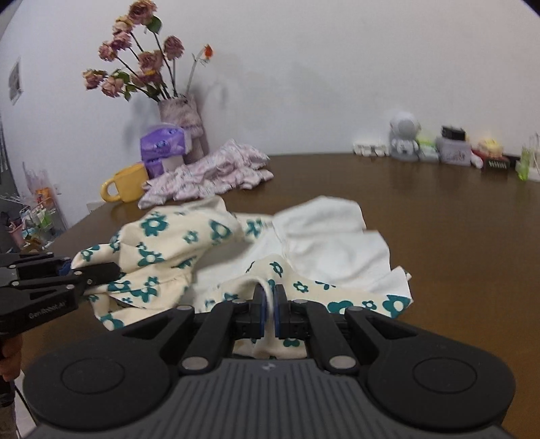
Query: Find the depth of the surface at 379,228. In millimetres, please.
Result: Its depth is about 339 mm.
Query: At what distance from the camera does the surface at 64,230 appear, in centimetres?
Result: It's roughly 148.1 cm from the lens.
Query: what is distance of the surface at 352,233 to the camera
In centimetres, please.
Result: 29.6 cm.
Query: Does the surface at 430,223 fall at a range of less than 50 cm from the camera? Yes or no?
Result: Yes
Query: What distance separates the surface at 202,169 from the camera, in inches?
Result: That's 22.7 in.
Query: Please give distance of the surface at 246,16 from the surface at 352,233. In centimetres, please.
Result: It's about 73.9 cm.
